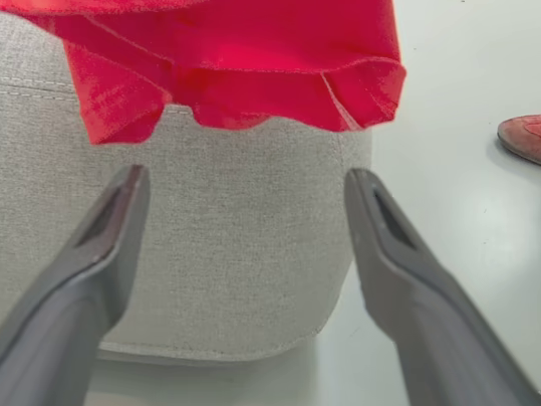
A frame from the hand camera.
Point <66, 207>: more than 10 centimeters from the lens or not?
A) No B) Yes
B)
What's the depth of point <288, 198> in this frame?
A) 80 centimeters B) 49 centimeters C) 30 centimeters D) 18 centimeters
C)
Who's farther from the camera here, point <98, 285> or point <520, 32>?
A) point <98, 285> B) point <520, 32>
B)
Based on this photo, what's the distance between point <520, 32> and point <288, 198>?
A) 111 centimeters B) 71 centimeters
A)
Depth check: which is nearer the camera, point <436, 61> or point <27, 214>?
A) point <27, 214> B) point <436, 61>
A)
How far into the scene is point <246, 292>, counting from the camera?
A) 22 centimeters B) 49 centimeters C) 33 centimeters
C)
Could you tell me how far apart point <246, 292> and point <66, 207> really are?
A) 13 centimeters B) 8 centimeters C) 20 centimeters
A)
